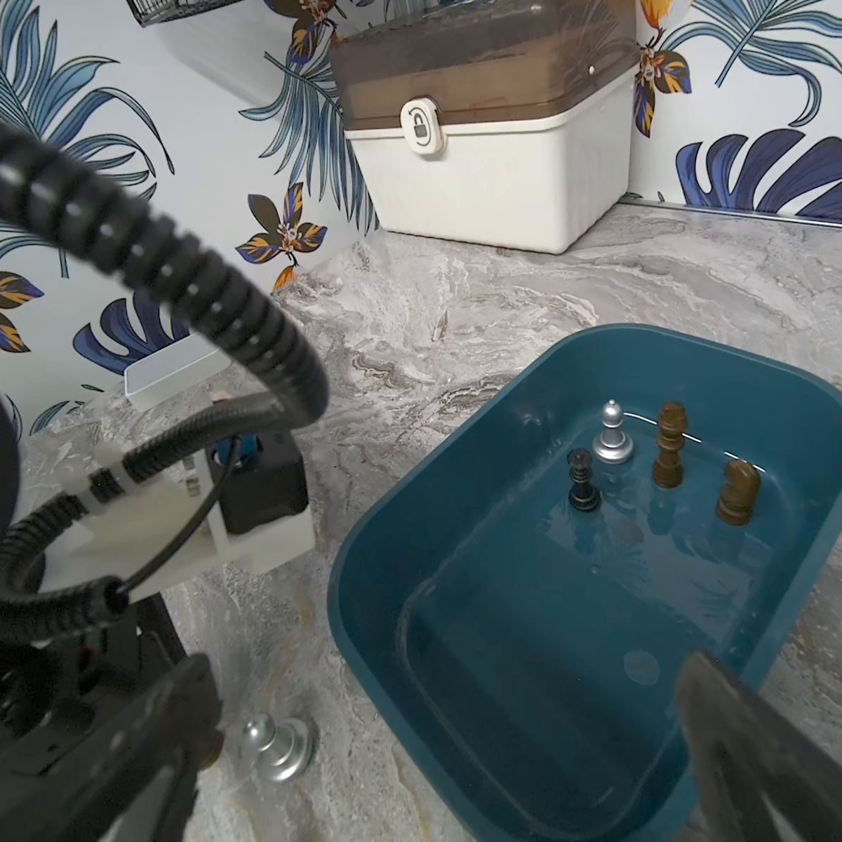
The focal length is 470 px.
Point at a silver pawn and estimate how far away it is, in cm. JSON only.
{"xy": [610, 448], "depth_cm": 30.3}
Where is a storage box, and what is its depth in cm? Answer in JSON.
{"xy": [484, 92], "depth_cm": 46.2}
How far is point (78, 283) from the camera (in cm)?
54.3
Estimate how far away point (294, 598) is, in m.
0.288
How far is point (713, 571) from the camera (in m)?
0.243
